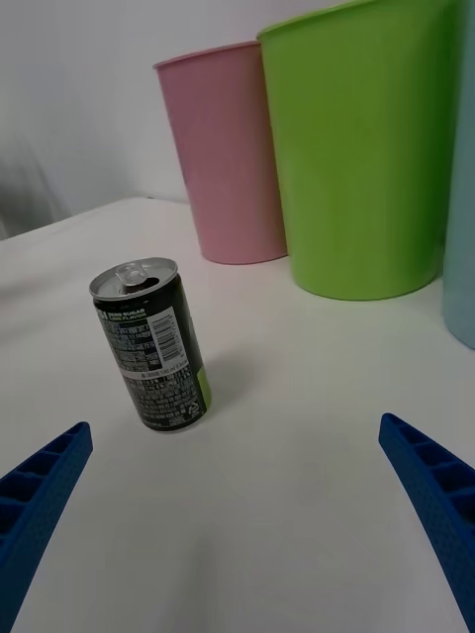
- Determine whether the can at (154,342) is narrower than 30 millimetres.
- no
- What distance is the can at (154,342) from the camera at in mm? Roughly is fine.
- 221 millimetres
